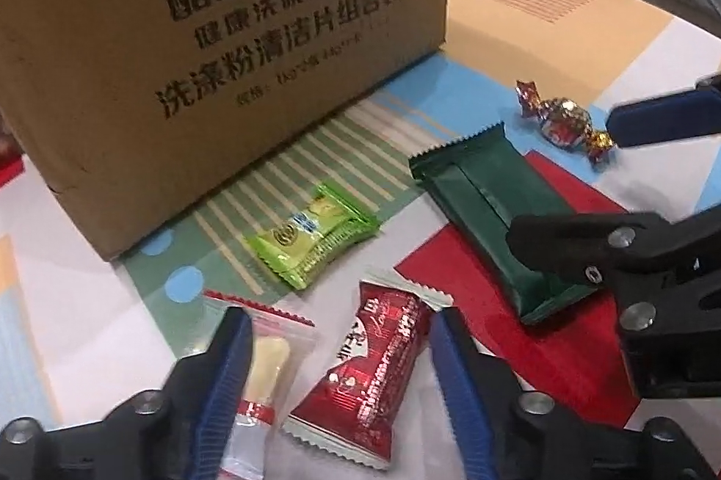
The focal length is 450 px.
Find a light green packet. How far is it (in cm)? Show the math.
Pixel: (310, 231)
Endpoints: (267, 269), (355, 200)
Size in pixels = sqrt((355 - 267)^2 + (269 - 200)^2) = 112 px
Physical size ≈ 4.5 cm
Distance from the camera = focal length * physical size / size in pixels = 450 * 4.5 / 112 = 18.1 cm
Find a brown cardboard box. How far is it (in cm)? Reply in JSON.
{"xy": [214, 11], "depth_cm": 15.2}
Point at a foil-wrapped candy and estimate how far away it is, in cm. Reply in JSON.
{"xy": [564, 125], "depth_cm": 19.9}
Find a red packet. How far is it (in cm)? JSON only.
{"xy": [368, 371], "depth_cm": 12.6}
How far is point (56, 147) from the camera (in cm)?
13.5
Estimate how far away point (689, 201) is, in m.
0.175
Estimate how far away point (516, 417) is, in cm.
7.1
